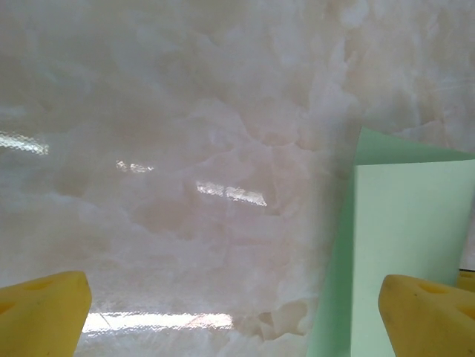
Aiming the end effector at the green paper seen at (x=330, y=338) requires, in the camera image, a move down.
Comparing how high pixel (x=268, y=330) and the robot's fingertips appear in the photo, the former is lower.
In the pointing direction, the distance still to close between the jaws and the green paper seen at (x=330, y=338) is 7.7 centimeters.
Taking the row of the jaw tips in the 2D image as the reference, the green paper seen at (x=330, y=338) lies below it.
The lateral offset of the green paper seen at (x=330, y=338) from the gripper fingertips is 7.3 centimeters to the right.
